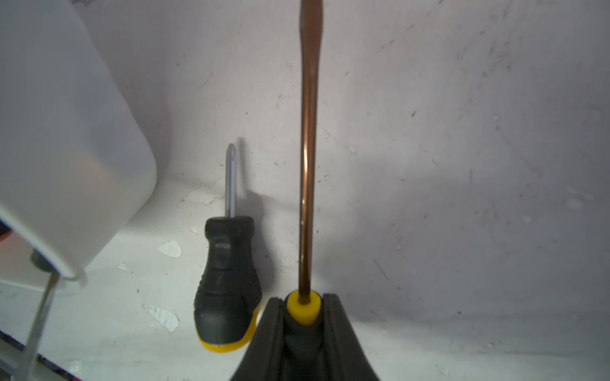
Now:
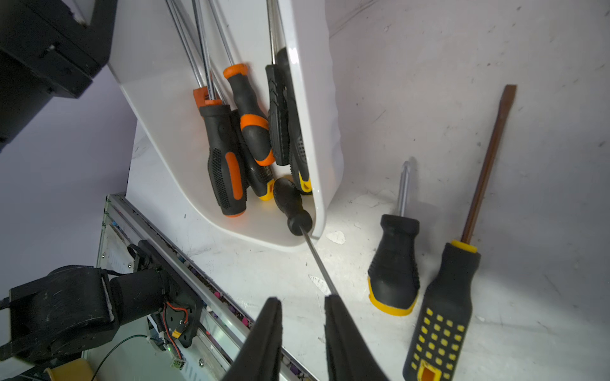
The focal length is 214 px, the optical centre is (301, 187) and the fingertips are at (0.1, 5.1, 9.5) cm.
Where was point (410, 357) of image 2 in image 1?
out of view
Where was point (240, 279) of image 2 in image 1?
[53, 328]
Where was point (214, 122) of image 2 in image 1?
out of view
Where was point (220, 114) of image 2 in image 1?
out of view
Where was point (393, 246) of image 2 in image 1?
[218, 261]
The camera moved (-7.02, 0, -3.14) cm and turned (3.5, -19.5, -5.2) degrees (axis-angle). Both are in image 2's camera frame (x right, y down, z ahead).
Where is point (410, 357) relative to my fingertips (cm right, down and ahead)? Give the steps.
In image 1: out of view, so can't triangulate
Depth ≈ 13.5 cm
Right of the camera ≈ 6.9 cm
Down from the camera ≈ 10.0 cm
From the fingertips = (right, down, depth) − fingertips = (6.9, 10.0, 13.5) − (0.1, 5.1, 9.5) = (6.8, 4.9, 4.0) cm
If I closed now, would that point be between the fingertips? no
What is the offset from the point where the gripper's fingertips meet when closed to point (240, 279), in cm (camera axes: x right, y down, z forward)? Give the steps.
In image 1: (53, 328)
Lens distortion: small
Corrected for the turn = (53, 328) rotated by (-3.5, 19.5, 5.2) degrees = (166, 292)
Parallax in x = 166 − 240 = -74 px
Pixels from centre = 166 − 301 = -135 px
Depth = (focal length × move right − pixels from centre × move ahead) / parallax = (214 × (-7.02) − (-135) × (-3.14)) / (-74) = (-1502.28 − 423.9) / (-74) = -1926.18 / (-74) = 26.0 cm
Right of the camera ≈ -7.4 cm
Down from the camera ≈ 10.4 cm
From the fingertips = (right, down, depth) − fingertips = (-7.4, 10.4, 26.0) − (0.1, 5.1, 9.5) = (-7.5, 5.3, 16.5) cm
If I closed now, would that point be between the fingertips? no
